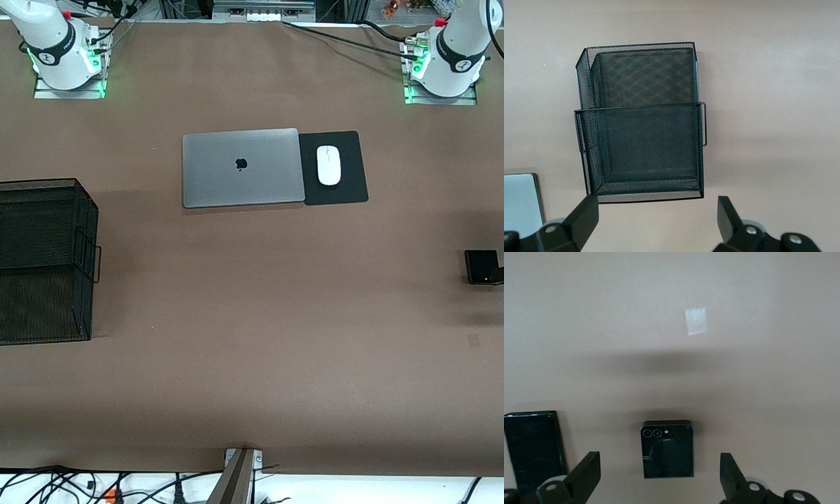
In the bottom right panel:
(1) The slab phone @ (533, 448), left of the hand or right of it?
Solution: My answer: left.
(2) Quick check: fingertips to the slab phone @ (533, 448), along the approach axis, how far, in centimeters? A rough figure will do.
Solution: 12 centimeters from the fingertips.
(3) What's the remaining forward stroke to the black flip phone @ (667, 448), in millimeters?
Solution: The black flip phone @ (667, 448): 105 millimeters.
